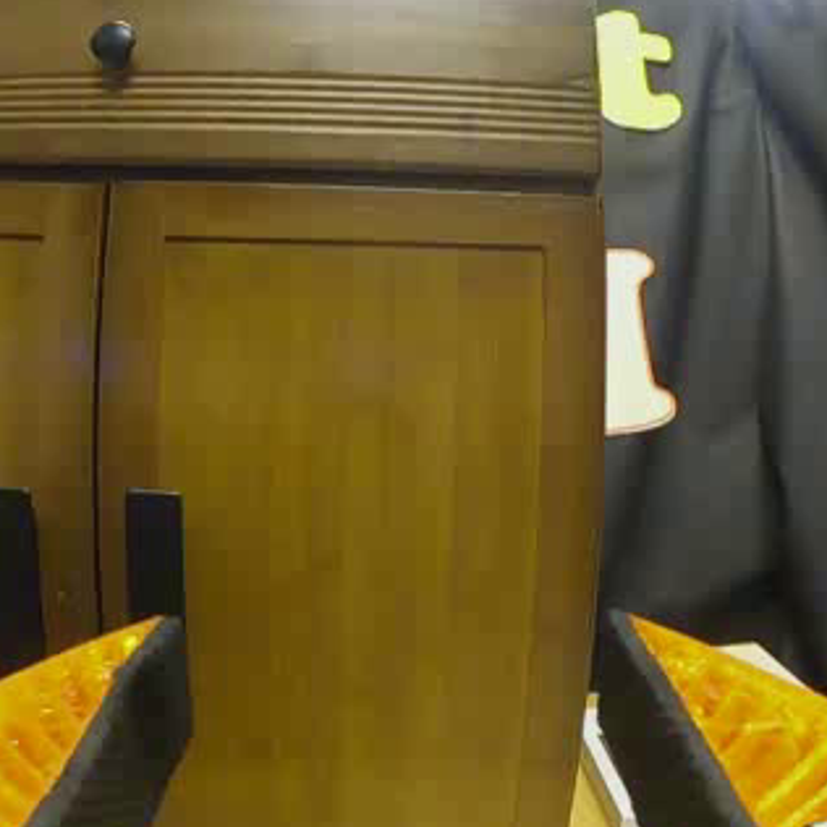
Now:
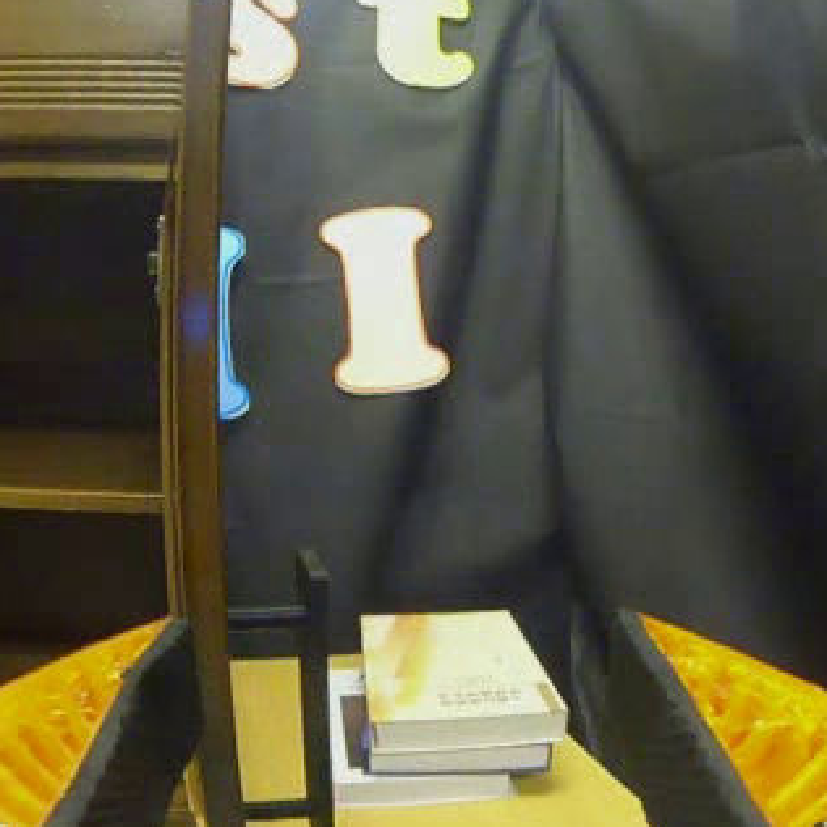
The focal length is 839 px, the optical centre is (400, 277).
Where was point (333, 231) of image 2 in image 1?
hidden
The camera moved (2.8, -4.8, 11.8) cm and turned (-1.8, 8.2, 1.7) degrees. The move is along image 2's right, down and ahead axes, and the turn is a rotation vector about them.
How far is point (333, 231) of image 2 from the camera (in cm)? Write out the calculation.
Match in image 1: hidden, so can't triangulate
Depth by eye ≈ 128.9 cm
